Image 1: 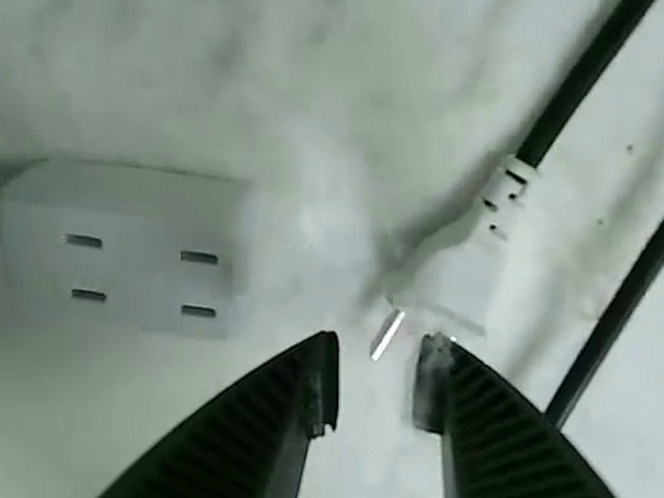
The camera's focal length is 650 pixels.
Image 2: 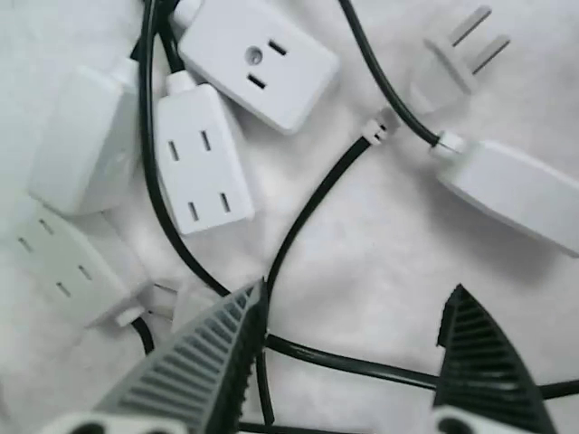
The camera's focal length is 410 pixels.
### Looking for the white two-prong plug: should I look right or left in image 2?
right

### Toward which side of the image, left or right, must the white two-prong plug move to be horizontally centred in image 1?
left

